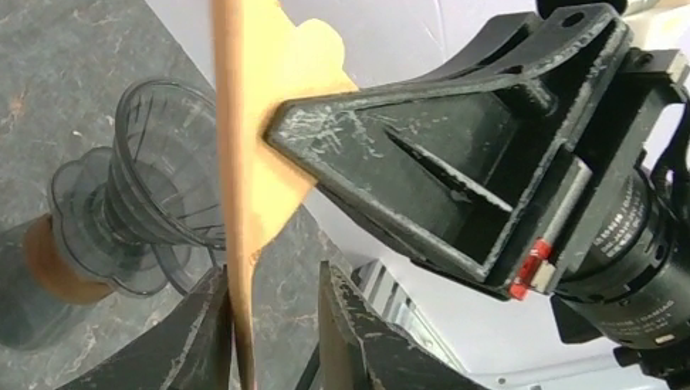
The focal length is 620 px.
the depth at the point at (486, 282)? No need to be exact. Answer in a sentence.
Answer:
It's roughly 0.20 m from the lens.
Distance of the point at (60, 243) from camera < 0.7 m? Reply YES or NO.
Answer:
YES.
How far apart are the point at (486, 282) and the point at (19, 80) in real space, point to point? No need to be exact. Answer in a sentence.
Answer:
I get 0.47 m.
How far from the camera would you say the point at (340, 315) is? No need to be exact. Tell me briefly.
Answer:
0.11 m or so.
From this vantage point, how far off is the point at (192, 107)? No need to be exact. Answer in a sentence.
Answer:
It's roughly 0.35 m from the lens.
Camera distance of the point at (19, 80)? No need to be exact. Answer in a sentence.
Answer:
Its depth is about 0.51 m.
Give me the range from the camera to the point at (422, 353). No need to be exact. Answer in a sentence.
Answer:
That's 0.09 m.
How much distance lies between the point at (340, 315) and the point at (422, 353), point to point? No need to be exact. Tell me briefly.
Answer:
Close to 0.02 m.
